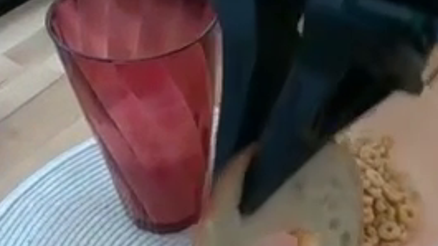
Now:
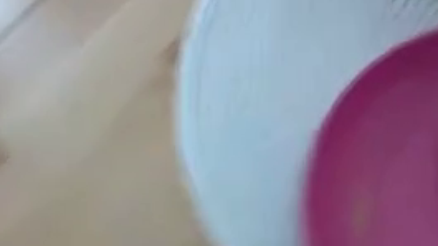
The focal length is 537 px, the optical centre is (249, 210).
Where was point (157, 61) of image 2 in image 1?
out of view
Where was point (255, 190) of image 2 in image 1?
out of view
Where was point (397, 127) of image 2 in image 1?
out of view
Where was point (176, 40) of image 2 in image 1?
out of view
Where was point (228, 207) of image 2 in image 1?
out of view
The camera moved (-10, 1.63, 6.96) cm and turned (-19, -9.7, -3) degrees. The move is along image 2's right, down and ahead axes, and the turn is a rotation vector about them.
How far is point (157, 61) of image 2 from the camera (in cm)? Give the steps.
In image 1: out of view, so can't triangulate
Estimated depth ~ 30.7 cm
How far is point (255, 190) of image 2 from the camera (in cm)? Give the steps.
In image 1: out of view, so can't triangulate
Estimated depth ~ 27.1 cm
